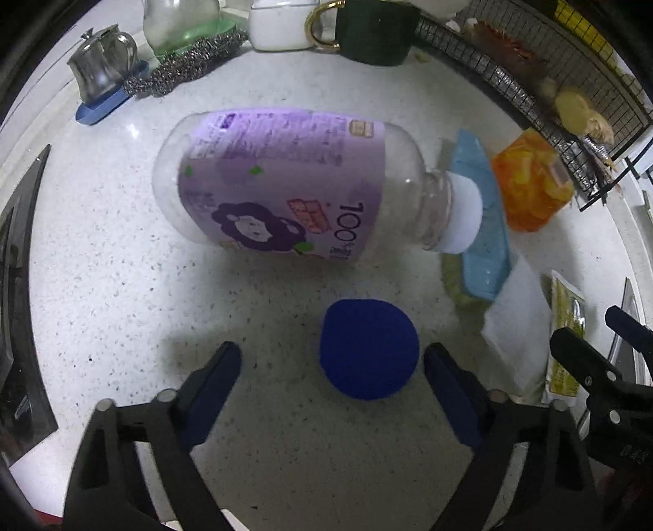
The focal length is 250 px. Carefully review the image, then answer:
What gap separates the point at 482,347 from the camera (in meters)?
0.116

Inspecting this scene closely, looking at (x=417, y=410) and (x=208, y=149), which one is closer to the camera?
(x=208, y=149)

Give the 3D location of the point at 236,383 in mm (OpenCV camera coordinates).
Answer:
(-43, 52, 105)

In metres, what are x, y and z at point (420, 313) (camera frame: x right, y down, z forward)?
(0.047, 0.020, 0.120)

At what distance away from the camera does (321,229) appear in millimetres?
84

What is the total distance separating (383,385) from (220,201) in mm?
90

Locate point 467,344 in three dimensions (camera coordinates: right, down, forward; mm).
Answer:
(76, 38, 116)

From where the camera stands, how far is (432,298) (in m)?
0.123

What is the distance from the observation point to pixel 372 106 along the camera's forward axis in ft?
0.544

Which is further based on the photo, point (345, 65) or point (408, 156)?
point (345, 65)

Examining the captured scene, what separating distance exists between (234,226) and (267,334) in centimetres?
5.3

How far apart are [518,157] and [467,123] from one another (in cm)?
9.8

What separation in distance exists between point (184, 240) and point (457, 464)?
0.199m

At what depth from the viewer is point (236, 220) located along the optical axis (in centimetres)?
8.3

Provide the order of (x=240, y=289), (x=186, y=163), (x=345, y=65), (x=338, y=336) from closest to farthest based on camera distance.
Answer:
(x=186, y=163), (x=338, y=336), (x=240, y=289), (x=345, y=65)

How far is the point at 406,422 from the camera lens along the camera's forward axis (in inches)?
4.07

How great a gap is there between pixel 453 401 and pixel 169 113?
279 millimetres

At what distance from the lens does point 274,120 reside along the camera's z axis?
7.0 centimetres

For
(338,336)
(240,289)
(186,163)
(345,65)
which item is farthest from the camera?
(345,65)

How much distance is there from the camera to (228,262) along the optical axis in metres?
0.121

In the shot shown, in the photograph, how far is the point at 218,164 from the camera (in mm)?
67

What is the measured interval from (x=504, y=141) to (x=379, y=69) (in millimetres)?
144

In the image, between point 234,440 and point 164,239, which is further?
point 164,239
